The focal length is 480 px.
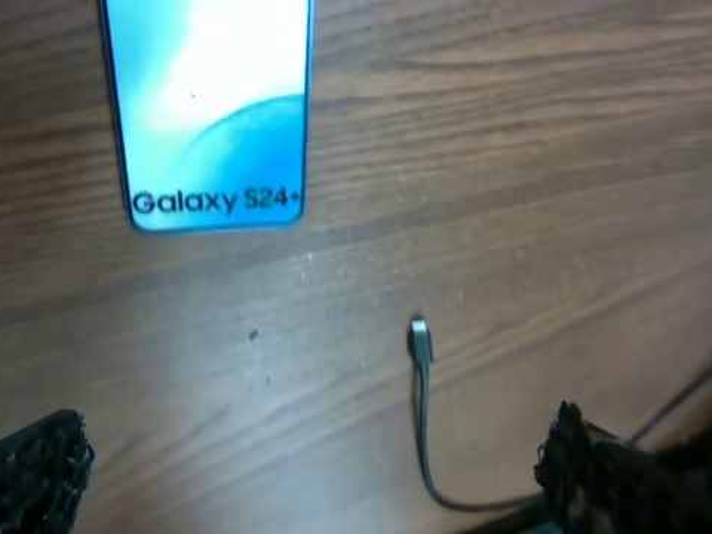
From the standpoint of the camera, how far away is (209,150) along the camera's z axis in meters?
0.19

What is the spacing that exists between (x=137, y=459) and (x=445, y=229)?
0.21 metres

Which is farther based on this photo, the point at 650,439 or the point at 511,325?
the point at 650,439

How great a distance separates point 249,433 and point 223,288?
98 millimetres

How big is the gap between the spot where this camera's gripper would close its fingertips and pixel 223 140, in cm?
13.8

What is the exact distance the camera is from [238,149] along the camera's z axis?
196 mm

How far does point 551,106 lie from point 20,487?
26.2 centimetres

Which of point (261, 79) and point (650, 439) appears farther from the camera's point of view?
point (650, 439)

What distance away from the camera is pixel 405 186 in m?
0.24

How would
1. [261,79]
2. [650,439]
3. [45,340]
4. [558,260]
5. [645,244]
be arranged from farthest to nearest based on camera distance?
[650,439], [645,244], [558,260], [45,340], [261,79]

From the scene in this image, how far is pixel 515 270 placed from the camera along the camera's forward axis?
0.29 metres

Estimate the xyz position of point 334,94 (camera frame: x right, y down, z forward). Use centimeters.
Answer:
(-1.0, -7.5, 20.9)

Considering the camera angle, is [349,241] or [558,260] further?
[558,260]

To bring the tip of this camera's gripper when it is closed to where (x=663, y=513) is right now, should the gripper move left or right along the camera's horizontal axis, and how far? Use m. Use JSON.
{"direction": "right", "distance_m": 0.049}

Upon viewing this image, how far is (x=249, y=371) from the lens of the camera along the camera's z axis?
0.839 ft

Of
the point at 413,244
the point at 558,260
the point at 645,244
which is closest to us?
the point at 413,244

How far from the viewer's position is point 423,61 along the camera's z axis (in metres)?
0.22

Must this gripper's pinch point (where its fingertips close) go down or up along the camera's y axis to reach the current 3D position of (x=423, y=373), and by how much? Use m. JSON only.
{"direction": "down", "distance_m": 0.031}

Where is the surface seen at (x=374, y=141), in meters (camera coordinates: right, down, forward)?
(0.008, -0.058, 0.225)

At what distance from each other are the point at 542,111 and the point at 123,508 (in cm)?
31.5

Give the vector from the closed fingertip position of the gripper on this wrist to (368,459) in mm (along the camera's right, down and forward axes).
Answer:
(15, 94, 226)

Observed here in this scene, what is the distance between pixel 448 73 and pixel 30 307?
0.703 feet

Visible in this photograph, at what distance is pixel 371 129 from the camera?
0.22m

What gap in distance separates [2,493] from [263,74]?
161mm

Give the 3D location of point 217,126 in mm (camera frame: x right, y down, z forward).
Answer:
(-55, -56, 189)

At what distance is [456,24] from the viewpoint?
8.45 inches

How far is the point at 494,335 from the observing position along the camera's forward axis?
311 mm
